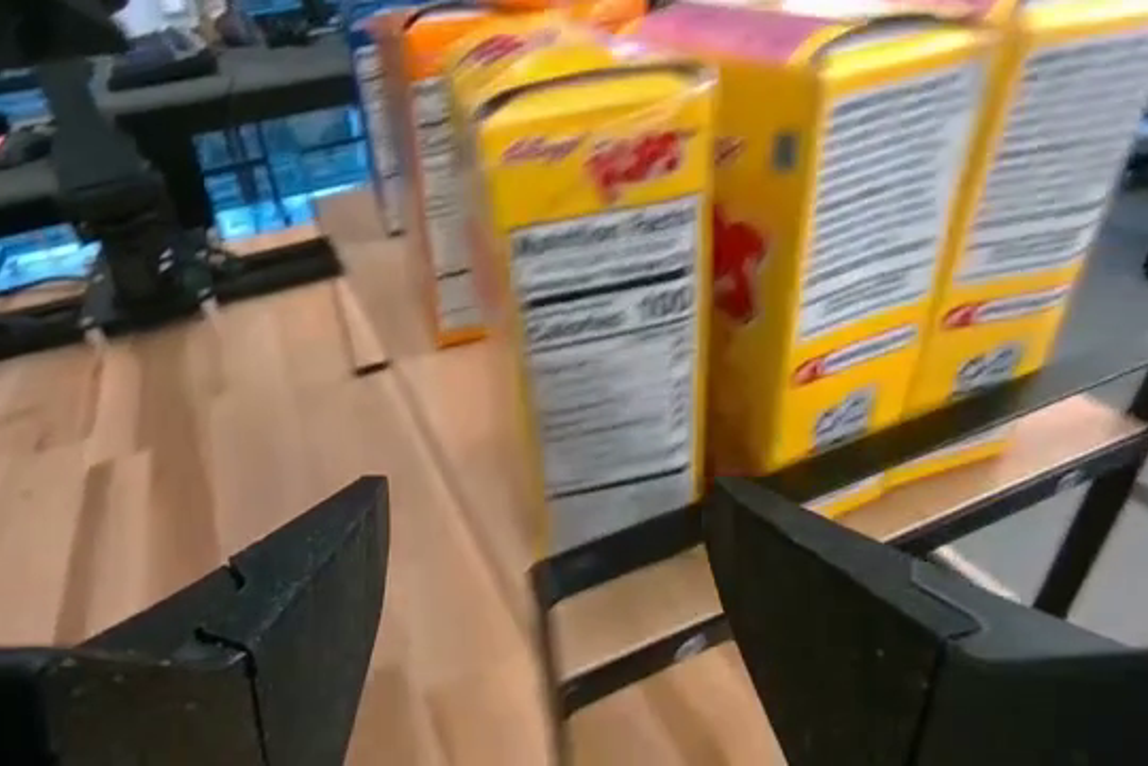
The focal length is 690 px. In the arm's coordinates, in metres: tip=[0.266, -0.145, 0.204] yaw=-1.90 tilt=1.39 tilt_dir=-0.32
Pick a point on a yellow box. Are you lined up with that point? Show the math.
Yellow box: pixel (1074, 73)
Where the gripper would land if it went straight down: below the picture
Error right in the picture ≈ 0.108 m
Error up in the picture ≈ 0.061 m
Picture right, in the arm's axes = (cos(yaw), sin(yaw)) = (cos(-1.90), sin(-1.90)) = (-0.323, -0.946)
Picture up, in the arm's axes = (-sin(yaw), cos(yaw)) = (0.946, -0.323)
Move = error right · picture right + error up · picture up = 0.108 · (-0.323, -0.946) + 0.061 · (0.946, -0.323) = (0.023, -0.122) m
New position = tip + move = (0.266, -0.145) + (0.023, -0.122) = (0.289, -0.267) m
Length of the move = √(0.023² + (-0.122)²) = 0.124 m
Lined up (within 0.02 m)? 0.124 ≥ 0.02, so no
